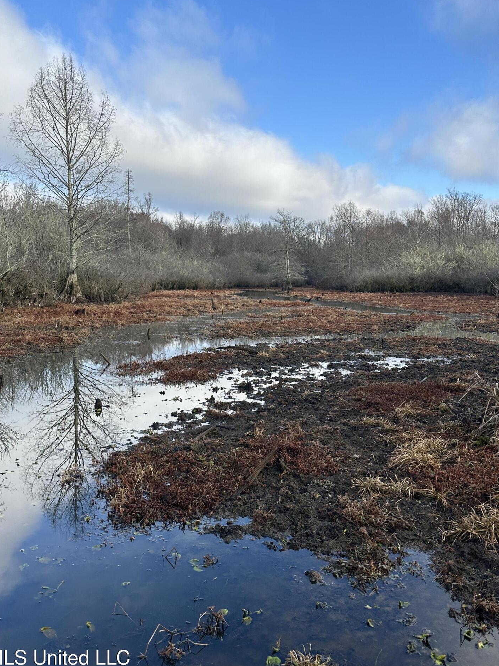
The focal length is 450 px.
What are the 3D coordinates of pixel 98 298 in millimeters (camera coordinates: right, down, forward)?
(-8953, -2021, 26908)

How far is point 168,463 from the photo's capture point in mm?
5623

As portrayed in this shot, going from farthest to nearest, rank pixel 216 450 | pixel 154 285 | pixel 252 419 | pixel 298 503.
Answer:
pixel 154 285
pixel 252 419
pixel 216 450
pixel 298 503

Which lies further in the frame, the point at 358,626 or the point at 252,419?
the point at 252,419

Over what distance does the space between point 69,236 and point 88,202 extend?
106 inches

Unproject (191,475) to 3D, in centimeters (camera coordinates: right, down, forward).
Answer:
(-69, 167, 531)

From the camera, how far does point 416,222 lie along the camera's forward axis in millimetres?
72155

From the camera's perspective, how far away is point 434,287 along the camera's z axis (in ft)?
152

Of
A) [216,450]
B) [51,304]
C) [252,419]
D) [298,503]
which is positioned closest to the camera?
[298,503]

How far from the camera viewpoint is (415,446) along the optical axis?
5820 mm

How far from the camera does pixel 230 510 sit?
4.71 metres

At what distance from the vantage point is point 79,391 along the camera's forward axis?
363 inches

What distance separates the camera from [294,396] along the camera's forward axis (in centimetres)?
877

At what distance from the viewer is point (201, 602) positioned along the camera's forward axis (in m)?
3.39

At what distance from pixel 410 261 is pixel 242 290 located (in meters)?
18.9

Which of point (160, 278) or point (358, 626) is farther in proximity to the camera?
point (160, 278)

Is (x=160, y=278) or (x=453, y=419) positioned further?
(x=160, y=278)

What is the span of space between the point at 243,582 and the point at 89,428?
431cm

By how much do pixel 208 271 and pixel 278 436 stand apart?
46503 millimetres

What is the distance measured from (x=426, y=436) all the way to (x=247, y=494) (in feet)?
9.56

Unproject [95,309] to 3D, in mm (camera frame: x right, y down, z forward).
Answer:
(-7635, -1143, 22416)

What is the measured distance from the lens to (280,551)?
4050 mm

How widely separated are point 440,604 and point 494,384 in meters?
6.69
